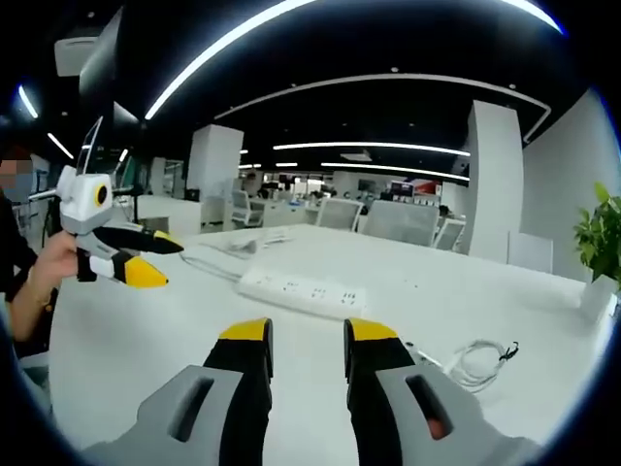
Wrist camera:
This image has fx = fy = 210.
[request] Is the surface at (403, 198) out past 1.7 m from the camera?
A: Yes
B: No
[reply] A
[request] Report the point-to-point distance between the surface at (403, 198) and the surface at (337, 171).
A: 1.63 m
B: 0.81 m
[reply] A
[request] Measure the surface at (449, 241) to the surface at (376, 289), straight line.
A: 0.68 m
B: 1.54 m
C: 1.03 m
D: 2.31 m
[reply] B
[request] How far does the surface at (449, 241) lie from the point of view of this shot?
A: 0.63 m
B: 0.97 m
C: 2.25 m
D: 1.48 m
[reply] D
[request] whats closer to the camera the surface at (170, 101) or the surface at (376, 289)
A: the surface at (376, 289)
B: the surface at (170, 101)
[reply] A
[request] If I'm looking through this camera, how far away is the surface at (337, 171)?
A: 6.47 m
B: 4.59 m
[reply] B
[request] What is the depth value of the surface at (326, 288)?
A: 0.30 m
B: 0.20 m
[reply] A
